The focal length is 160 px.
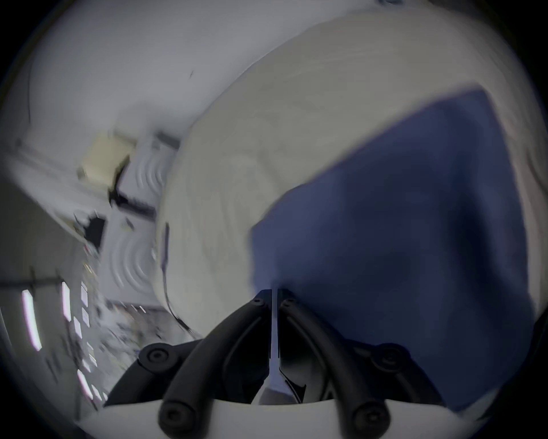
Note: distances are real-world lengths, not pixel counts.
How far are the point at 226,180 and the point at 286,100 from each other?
0.165 metres

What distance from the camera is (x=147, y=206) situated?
0.920m

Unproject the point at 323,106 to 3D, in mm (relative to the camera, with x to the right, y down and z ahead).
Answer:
(55, -128, 148)

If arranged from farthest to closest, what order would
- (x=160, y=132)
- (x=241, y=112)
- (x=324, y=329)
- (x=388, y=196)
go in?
(x=160, y=132)
(x=241, y=112)
(x=388, y=196)
(x=324, y=329)

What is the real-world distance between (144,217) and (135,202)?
132 mm

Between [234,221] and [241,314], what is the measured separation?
6.52 inches

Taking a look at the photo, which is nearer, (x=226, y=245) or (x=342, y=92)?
(x=342, y=92)

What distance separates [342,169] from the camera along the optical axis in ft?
0.419

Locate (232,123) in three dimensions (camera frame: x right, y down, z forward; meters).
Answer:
(-0.094, -0.219, 0.318)

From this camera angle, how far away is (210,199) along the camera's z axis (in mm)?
308

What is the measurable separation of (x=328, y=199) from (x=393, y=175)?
58 millimetres

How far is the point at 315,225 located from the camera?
13.4 centimetres

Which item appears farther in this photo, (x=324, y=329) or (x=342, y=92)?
(x=342, y=92)

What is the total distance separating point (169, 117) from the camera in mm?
966

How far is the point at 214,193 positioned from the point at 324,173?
22.9cm

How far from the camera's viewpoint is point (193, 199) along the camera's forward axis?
1.299 feet

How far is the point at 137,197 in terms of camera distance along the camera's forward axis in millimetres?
872

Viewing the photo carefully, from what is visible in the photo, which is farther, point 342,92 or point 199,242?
point 199,242

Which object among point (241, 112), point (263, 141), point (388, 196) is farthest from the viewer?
point (241, 112)

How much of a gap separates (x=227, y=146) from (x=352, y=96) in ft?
0.843

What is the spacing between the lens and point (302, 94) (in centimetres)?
17.5

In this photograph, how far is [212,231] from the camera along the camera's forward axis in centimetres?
27.4

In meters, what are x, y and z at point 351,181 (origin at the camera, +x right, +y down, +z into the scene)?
(0.063, -0.032, 0.121)
